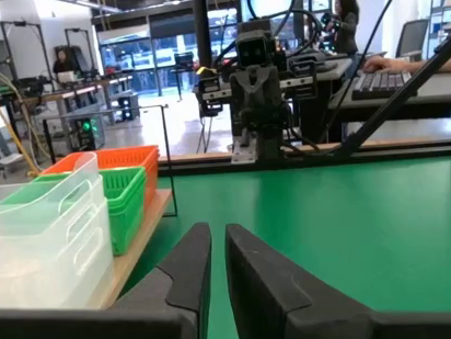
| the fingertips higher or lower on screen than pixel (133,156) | Lower |
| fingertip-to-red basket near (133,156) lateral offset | Left 3 in |
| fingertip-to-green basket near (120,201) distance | 11 in |
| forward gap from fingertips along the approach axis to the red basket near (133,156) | 16 in |
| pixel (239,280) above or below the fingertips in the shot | Below |
